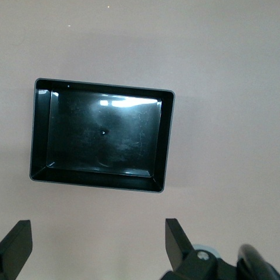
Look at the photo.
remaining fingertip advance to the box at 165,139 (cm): 40.0
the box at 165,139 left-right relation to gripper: right
